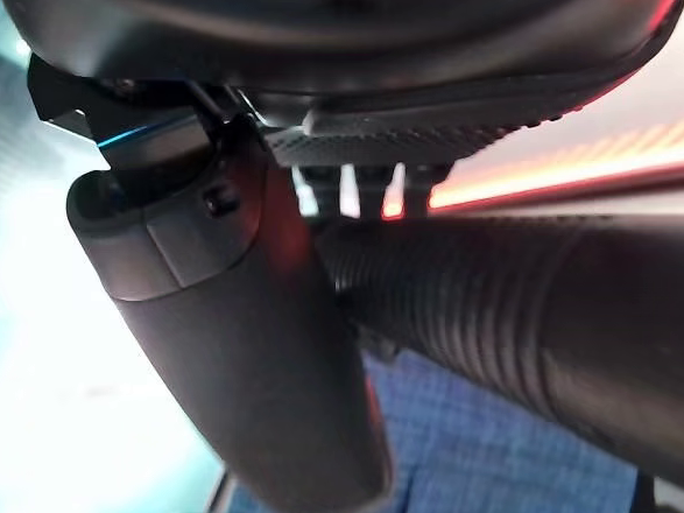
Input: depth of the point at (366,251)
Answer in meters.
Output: 0.089 m
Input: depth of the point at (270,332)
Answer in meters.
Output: 0.066 m
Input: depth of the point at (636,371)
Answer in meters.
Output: 0.041 m
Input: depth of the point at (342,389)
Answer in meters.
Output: 0.076 m
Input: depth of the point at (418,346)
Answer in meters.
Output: 0.079 m
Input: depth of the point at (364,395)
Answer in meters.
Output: 0.082 m
